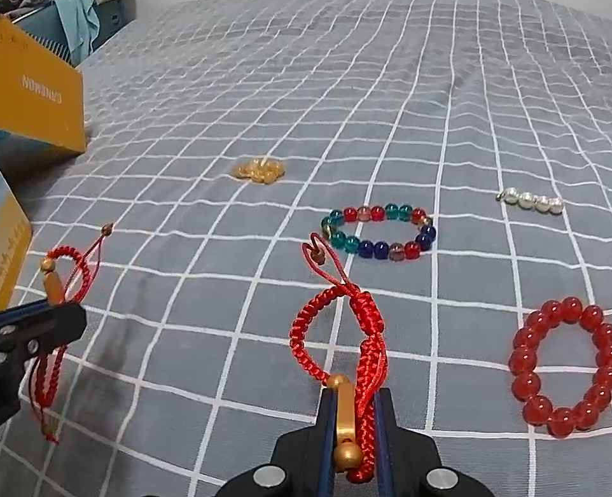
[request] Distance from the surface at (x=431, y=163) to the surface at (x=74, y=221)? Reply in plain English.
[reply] The distance is about 31.6cm.
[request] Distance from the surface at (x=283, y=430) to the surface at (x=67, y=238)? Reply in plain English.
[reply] The distance is about 25.7cm.
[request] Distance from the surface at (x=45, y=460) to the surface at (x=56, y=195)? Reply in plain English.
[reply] The distance is about 28.8cm.
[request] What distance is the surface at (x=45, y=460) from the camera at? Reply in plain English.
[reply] Approximately 16.1cm.
